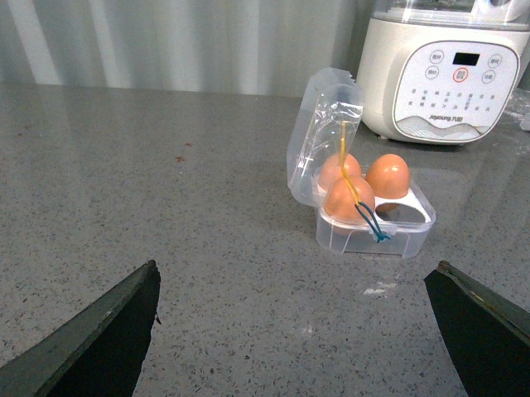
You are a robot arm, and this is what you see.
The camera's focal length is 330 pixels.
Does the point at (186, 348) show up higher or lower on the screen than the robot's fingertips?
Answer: lower
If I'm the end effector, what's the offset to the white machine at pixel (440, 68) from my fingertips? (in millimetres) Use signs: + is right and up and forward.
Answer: 217, 10, 371
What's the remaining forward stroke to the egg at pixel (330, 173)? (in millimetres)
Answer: 163
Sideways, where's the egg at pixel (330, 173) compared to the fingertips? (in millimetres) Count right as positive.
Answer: 44
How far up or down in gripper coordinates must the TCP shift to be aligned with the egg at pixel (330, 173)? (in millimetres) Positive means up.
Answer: -42
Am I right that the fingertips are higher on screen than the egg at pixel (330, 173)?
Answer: no
